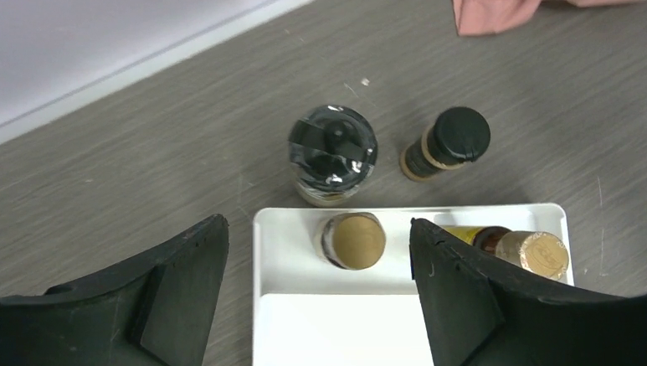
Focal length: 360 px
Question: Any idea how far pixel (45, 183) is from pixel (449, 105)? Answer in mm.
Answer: About 403 millimeters

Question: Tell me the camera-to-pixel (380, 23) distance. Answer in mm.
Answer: About 379 millimeters

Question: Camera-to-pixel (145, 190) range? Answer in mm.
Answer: About 344 millimeters

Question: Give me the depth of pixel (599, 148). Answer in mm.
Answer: About 366 millimeters

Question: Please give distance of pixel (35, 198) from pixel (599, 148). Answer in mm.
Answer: About 559 millimeters

